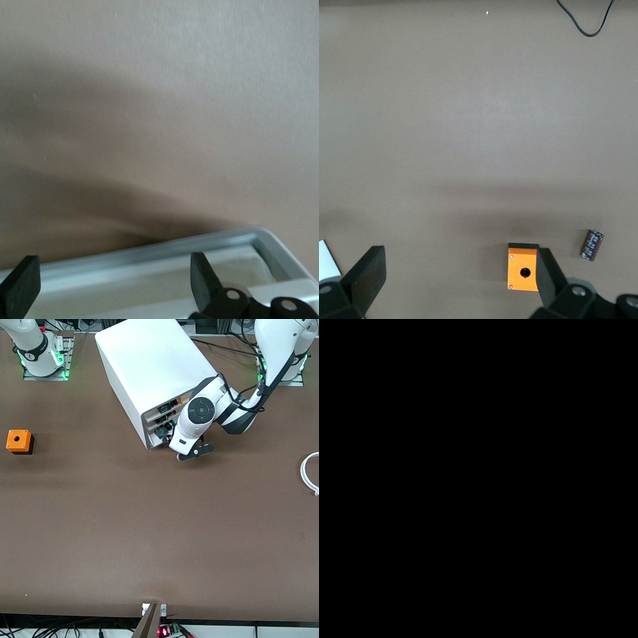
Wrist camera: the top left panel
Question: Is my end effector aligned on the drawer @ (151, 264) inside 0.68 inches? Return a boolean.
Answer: False

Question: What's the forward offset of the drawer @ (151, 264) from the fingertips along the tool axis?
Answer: 33 millimeters in the pointing direction.

